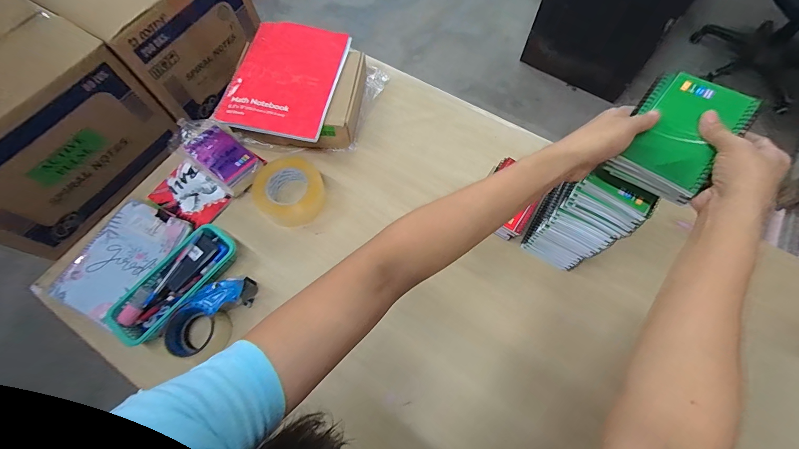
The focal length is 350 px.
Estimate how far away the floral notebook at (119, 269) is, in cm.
64.7
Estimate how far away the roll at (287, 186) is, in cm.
69.3
